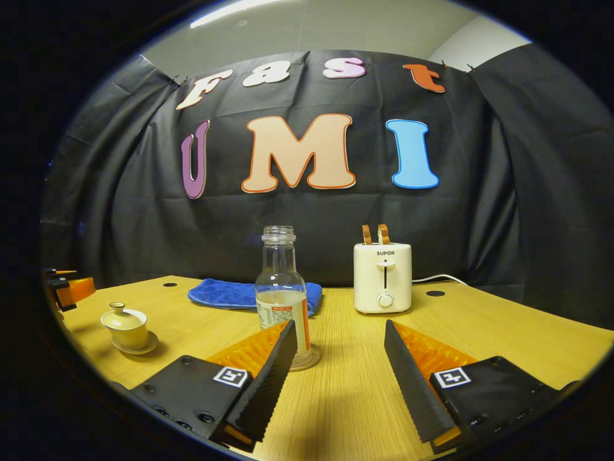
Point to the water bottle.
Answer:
(281, 301)

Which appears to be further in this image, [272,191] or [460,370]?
[272,191]

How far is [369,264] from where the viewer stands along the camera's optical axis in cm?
38.7

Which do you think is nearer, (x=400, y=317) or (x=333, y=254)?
(x=400, y=317)

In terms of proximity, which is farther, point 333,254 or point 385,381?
point 333,254

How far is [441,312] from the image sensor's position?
32.9cm

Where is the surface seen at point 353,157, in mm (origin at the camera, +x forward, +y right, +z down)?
(612, 142, -269)

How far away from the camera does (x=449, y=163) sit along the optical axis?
21.34 inches

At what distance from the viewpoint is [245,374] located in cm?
6.8

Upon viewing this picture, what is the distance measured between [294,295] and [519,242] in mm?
787

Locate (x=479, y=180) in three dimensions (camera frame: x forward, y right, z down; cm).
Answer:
(51.1, 59.6, -21.2)

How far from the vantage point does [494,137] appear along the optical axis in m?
0.462

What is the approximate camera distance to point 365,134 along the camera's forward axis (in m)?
0.603

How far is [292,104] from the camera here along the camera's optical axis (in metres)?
0.659

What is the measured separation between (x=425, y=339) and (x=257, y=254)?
2.104ft

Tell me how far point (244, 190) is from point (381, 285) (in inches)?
22.03

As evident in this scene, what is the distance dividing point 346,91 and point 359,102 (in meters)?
0.093

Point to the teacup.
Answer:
(128, 328)

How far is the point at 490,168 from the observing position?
0.485 metres
